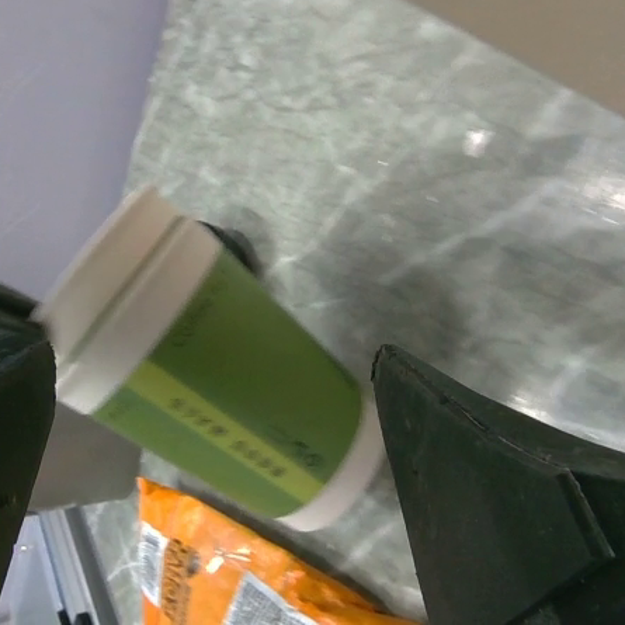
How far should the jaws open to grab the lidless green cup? 0.066 meters
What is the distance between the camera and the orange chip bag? 0.282 meters
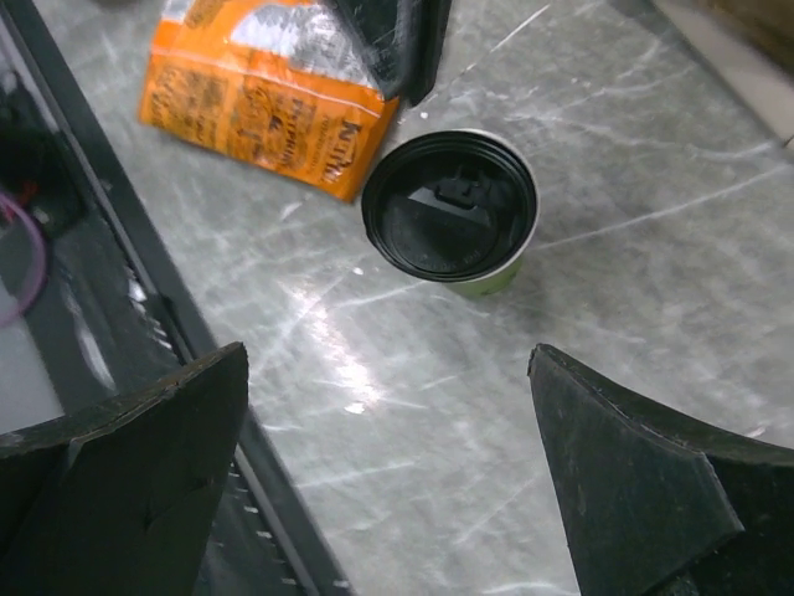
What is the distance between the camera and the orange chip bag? 0.414 meters
